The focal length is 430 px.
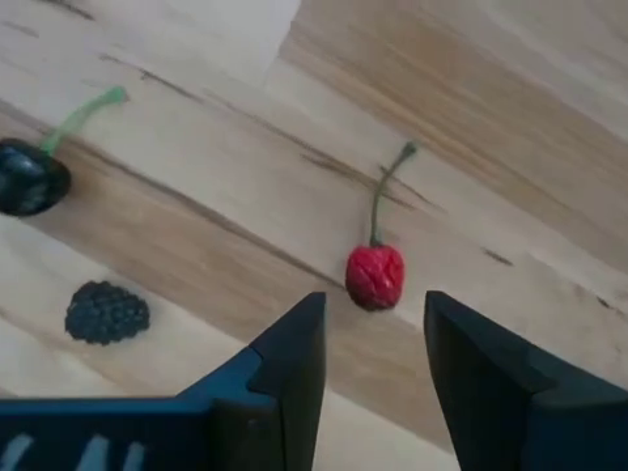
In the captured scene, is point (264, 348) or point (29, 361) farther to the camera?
point (29, 361)

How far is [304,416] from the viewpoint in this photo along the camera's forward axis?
0.249 feet

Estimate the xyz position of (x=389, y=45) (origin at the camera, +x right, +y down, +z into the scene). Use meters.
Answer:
(0.022, -0.055, 0.122)

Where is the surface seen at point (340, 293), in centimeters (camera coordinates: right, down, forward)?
(1.0, 2.1, 15.4)

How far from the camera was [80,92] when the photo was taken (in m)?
0.14

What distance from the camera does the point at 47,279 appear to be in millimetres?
173

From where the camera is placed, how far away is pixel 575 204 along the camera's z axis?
0.13 metres

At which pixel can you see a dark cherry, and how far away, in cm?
[22,177], 13.8 cm

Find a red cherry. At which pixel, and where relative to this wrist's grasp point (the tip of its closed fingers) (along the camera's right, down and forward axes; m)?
(374,276), offset (0.002, -0.006, 0.024)

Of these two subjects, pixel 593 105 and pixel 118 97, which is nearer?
pixel 593 105

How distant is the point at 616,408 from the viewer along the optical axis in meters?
0.04

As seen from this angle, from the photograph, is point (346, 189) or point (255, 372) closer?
point (255, 372)

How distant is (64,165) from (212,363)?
9.2 cm

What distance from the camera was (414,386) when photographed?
0.16 m

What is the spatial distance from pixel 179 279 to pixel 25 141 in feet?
0.23

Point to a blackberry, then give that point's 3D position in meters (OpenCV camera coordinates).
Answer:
(105, 312), at (-0.074, 0.027, 0.154)

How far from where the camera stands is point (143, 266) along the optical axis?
0.537ft

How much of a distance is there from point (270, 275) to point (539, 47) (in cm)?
11.2

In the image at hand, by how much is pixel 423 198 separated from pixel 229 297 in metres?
0.08

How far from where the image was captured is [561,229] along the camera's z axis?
13.3 centimetres
